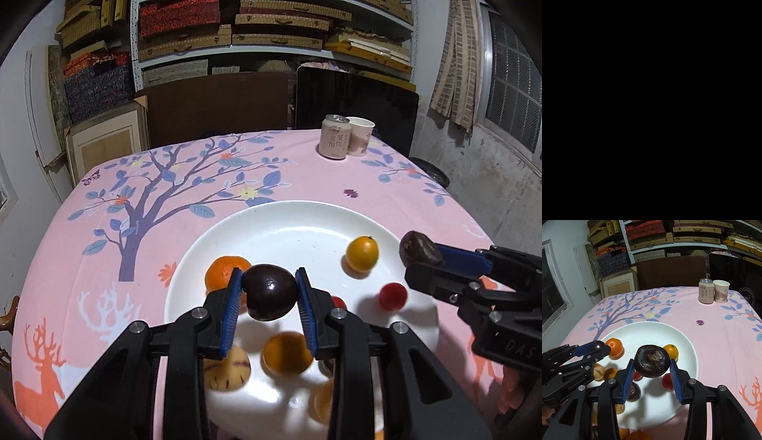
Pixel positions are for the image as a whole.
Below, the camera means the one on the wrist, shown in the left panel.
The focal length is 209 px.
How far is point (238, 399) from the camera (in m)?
0.117
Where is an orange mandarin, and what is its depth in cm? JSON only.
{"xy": [225, 272], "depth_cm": 16.3}
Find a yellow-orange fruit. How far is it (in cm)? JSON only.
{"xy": [361, 254], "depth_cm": 19.6}
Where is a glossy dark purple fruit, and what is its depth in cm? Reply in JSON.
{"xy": [270, 295], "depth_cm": 10.2}
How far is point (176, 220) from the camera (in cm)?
27.5
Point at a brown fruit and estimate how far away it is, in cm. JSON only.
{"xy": [418, 252], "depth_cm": 10.6}
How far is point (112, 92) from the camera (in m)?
0.836
